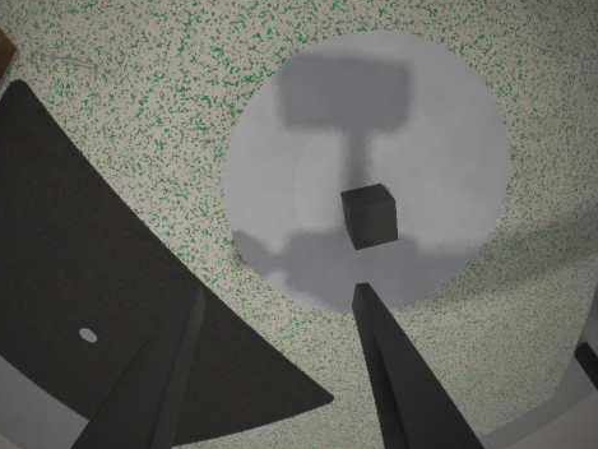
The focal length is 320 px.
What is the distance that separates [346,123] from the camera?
19.2 centimetres

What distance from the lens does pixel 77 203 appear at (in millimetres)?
202

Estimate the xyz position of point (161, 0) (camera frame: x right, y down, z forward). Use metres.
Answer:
(-0.080, -0.136, 0.147)

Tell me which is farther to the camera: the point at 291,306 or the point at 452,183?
the point at 291,306

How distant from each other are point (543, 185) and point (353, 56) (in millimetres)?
212

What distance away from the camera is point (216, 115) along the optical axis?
0.186 meters

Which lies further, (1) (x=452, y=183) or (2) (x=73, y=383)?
(2) (x=73, y=383)

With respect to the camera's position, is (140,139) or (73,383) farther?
(73,383)

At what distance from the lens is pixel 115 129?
0.182 meters

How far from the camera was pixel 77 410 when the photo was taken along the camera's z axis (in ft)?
1.167

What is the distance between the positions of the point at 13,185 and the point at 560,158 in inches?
18.84

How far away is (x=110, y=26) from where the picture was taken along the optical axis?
0.487 ft

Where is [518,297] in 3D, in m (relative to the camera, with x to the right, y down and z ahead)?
(0.250, 0.082, 0.296)

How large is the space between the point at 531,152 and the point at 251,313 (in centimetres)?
27.8

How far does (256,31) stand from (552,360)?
24.71 inches

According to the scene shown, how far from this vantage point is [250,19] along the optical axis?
0.525 feet

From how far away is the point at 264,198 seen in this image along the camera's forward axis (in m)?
0.204
